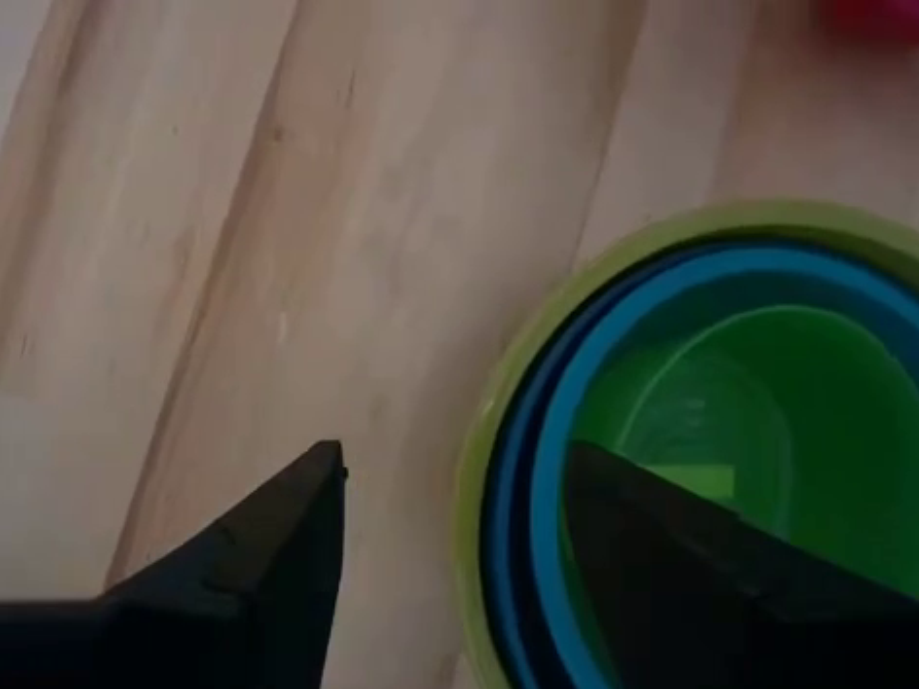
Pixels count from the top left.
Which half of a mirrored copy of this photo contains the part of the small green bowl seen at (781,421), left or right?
left
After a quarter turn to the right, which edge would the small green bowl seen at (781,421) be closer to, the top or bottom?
bottom
